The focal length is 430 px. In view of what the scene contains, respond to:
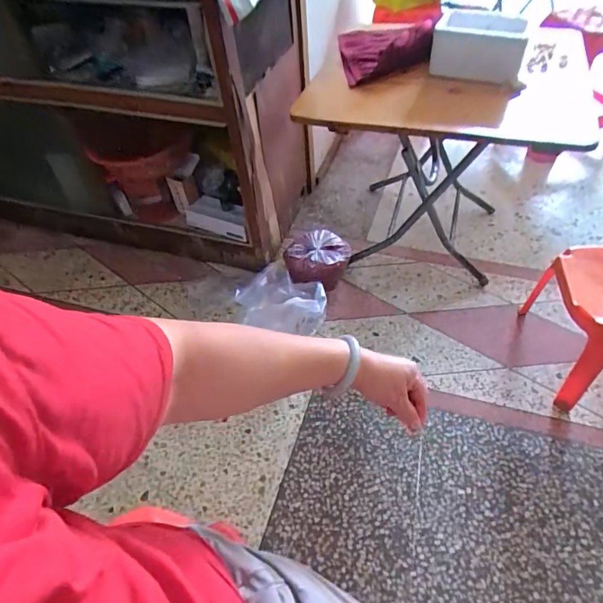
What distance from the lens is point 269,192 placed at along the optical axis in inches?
58.08

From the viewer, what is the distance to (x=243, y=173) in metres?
1.379

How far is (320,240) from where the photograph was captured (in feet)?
4.608

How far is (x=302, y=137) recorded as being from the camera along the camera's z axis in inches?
56.10

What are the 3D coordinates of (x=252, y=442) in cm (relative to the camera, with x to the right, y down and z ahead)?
(-12.6, 36.5, 112.3)

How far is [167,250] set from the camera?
5.310 ft

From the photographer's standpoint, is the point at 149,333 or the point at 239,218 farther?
the point at 239,218

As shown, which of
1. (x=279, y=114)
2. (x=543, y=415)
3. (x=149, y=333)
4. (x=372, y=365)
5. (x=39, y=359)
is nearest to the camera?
(x=39, y=359)

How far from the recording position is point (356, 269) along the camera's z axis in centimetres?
147.1

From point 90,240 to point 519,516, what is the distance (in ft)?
5.361

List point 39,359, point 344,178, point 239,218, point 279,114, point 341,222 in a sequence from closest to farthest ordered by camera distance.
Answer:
point 39,359 < point 279,114 < point 239,218 < point 341,222 < point 344,178

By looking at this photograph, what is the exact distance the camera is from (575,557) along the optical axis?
2.852 ft

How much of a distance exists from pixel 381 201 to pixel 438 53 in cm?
61.5

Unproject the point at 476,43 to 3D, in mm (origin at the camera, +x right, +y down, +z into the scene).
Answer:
(414, -609, 1019)

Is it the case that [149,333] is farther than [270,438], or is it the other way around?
[270,438]

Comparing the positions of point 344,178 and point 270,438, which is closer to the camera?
point 270,438

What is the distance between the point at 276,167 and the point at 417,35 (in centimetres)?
64.6

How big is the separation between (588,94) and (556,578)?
3.864ft

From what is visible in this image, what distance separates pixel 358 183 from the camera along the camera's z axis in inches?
74.10

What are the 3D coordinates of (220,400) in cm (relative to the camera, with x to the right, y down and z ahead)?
(-7.9, 9.7, 42.6)

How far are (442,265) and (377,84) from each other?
0.595 m

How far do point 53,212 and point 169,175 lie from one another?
0.512 meters

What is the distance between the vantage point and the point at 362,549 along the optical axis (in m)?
0.932
